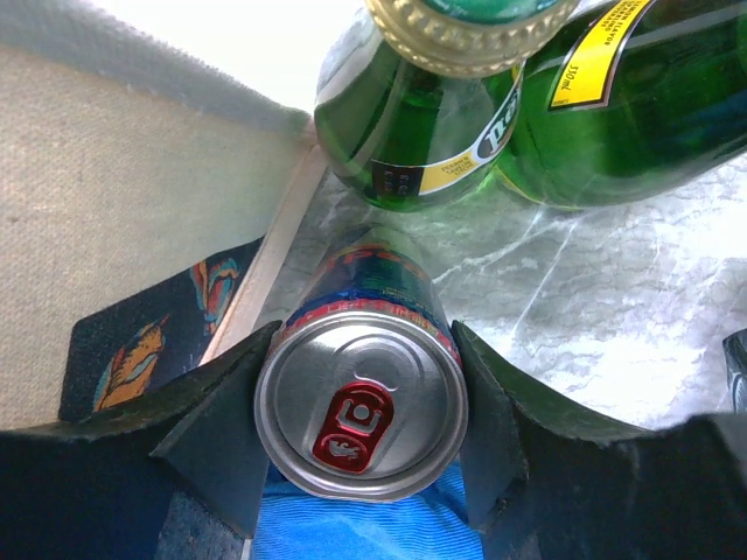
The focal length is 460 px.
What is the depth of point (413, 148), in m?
0.105
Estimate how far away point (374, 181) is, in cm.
13.2
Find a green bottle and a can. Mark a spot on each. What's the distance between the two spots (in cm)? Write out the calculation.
Green bottle: at (634, 105), depth ~ 11.2 cm
Can: at (362, 393), depth ~ 10.7 cm
Difference across the image ~ 9.6 cm
Depth difference = 11.2 - 10.7 = 0.5 cm
Total distance = sqrt(difference across the image**2 + depth difference**2) = sqrt(9.6**2 + 0.5**2) = 9.6 cm
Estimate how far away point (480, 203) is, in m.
0.235
